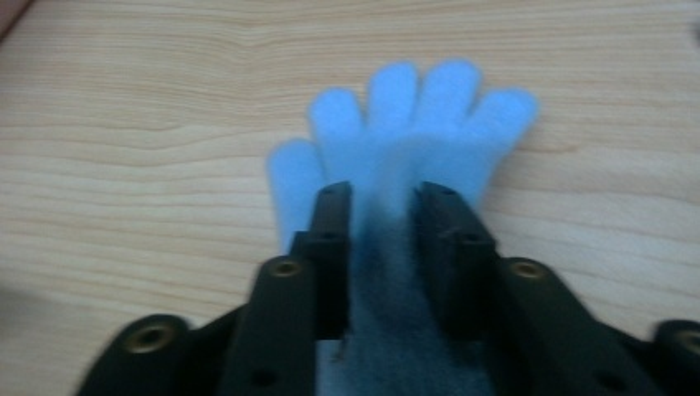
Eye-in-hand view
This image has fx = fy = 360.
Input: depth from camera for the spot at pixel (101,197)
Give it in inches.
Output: ~5.9 in
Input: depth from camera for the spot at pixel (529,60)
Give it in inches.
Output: ~5.6 in
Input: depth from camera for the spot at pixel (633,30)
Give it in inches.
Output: ~5.5 in
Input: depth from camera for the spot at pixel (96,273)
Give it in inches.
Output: ~5.2 in
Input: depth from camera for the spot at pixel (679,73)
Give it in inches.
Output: ~5.0 in
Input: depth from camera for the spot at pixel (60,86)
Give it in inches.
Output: ~7.3 in
